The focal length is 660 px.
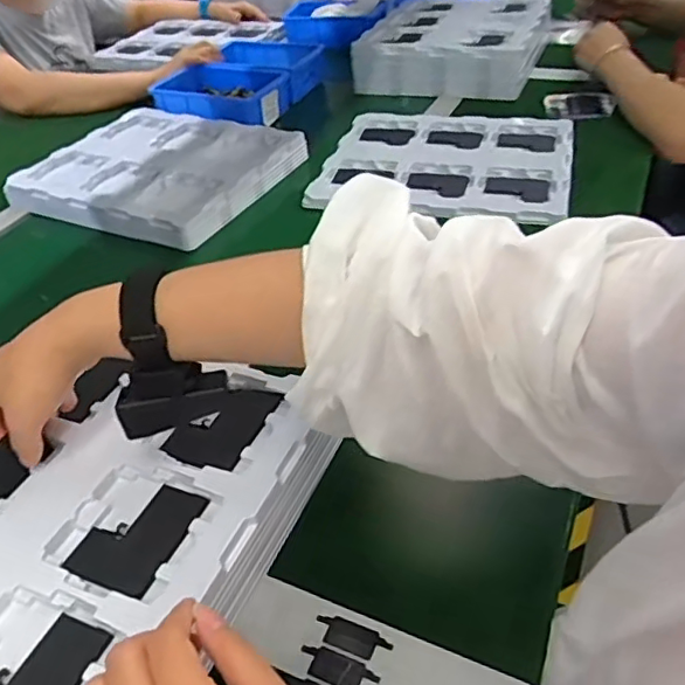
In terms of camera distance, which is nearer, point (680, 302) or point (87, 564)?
point (680, 302)

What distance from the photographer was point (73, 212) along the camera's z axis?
84.8 centimetres

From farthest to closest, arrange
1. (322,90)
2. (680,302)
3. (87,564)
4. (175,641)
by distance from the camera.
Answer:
(322,90) → (87,564) → (175,641) → (680,302)

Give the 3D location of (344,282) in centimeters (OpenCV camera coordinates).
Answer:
(0.1, -3.2, 34.8)

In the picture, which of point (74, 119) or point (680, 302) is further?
point (74, 119)

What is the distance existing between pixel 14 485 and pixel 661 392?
417 millimetres

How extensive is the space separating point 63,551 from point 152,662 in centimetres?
15.7

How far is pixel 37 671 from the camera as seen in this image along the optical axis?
1.188 feet

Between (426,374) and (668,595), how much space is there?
0.488 feet

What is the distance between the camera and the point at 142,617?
373mm

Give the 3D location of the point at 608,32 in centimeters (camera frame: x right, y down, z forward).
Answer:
(39.6, -46.2, 98.1)

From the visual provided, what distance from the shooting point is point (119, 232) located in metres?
0.833

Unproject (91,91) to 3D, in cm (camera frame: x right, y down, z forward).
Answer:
(-42.2, -42.2, 111.0)

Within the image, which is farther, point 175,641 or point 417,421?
point 417,421

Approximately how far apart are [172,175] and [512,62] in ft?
1.819

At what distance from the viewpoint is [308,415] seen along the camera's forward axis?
384mm

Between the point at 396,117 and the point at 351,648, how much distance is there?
2.563ft

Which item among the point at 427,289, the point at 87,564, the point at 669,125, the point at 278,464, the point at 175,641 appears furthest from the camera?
the point at 669,125

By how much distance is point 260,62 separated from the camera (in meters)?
1.167

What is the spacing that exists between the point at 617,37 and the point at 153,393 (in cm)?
90.0

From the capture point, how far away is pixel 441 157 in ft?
2.937

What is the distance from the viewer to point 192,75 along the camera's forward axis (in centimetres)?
113.2

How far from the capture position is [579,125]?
0.934 metres
